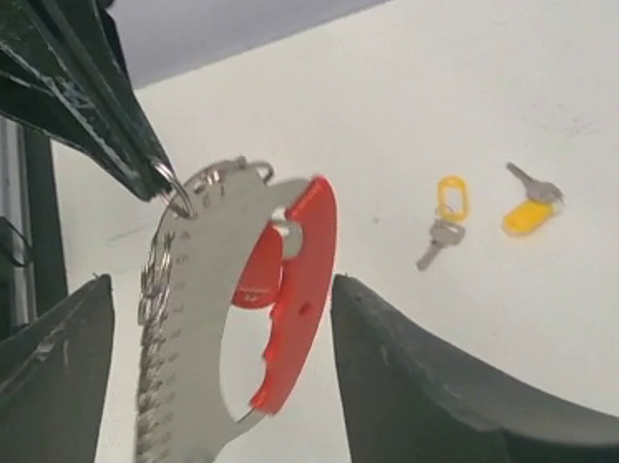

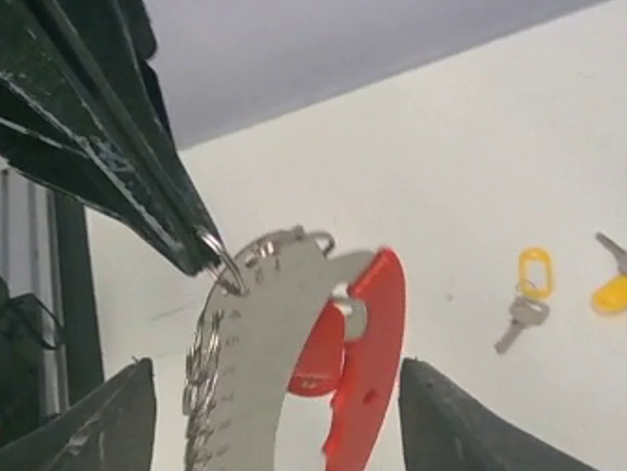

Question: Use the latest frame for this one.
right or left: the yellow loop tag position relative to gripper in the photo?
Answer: Right

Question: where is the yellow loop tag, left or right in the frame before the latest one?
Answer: Right

